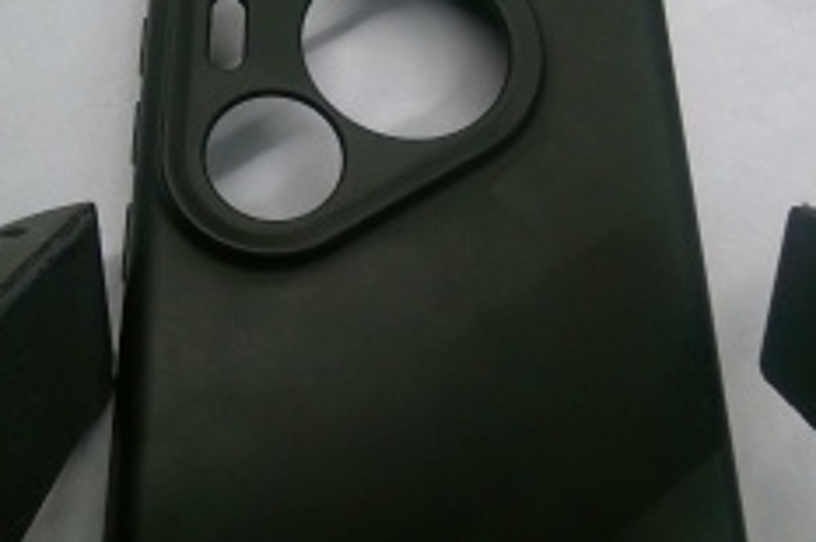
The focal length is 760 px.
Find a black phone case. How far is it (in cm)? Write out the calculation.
Position in the image: (422, 470)
Endpoints: (127, 248), (698, 248)
Size in the image = 698 - 127 = 571 px
Physical size ≈ 7.1 cm
Depth = focal length * physical size / size in the image = 760 * 7.1 / 571 = 9.5 cm
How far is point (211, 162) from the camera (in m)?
0.099
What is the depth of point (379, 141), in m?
0.094
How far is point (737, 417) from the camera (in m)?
0.109
